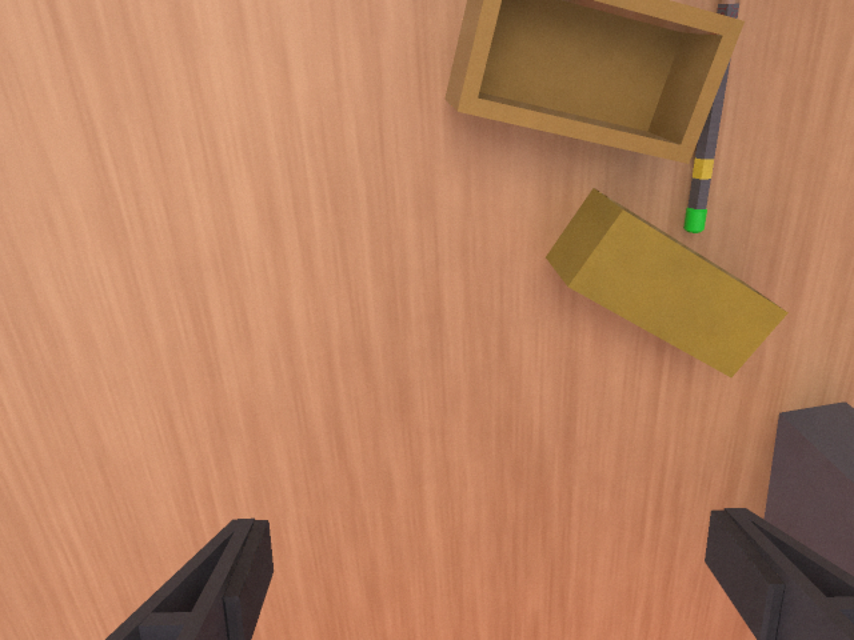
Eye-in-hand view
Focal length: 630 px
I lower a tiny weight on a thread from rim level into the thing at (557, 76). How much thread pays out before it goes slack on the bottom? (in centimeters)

2.8

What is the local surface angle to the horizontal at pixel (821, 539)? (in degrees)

90

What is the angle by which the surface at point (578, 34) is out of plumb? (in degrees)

90

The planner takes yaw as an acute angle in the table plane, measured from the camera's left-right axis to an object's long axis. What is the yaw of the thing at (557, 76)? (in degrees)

13

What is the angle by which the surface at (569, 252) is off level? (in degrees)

90

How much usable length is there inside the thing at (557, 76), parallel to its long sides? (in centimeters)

7.3

